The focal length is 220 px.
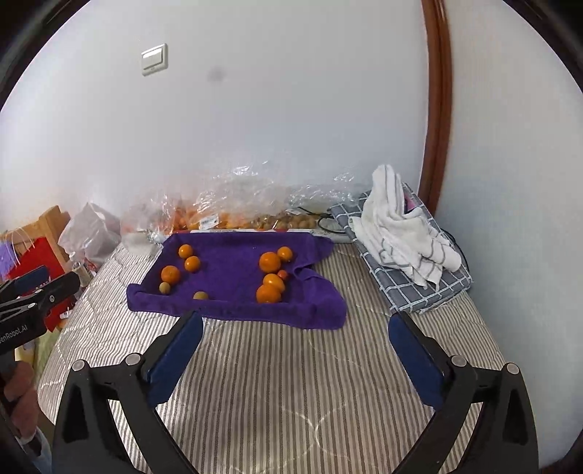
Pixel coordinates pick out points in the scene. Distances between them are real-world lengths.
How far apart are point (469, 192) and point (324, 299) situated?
472mm

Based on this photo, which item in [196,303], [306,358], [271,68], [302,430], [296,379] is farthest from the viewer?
[271,68]

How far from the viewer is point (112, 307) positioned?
345 millimetres

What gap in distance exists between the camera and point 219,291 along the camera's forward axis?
394 millimetres

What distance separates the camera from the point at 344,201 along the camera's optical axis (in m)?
0.54

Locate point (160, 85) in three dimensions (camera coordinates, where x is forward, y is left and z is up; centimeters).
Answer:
(41.3, 37.5, 45.0)

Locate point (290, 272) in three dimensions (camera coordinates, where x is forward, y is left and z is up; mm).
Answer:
(433, 9, -47)

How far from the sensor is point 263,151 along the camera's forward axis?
557 millimetres

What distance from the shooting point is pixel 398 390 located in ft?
0.78

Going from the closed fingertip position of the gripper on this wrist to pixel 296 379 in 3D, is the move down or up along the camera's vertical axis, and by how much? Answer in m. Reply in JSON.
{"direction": "down", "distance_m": 0.142}

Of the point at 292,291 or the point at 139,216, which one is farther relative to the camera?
the point at 139,216

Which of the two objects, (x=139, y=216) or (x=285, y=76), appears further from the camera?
(x=139, y=216)

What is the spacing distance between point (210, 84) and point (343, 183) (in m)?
0.44

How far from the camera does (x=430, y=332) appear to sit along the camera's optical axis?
310 millimetres

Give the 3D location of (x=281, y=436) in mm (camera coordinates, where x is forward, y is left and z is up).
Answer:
(198, 18, -227)

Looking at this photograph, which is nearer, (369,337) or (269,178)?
(369,337)

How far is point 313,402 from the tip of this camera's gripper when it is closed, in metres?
0.20

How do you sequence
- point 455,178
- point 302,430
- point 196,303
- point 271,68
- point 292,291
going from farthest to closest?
point 455,178
point 271,68
point 292,291
point 196,303
point 302,430

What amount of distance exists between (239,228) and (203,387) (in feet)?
1.24

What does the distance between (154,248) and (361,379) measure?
1.824 ft

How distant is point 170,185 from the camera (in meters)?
0.59

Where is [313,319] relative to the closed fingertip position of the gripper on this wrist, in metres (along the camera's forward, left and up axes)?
(0.203, -0.025, -0.073)

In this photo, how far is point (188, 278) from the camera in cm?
41.9

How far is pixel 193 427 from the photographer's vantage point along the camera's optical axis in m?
0.20

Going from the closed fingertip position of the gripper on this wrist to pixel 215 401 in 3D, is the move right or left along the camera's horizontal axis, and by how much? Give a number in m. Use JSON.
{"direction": "left", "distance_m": 0.107}

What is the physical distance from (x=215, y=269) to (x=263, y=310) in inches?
6.52

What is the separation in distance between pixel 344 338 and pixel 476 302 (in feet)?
1.27
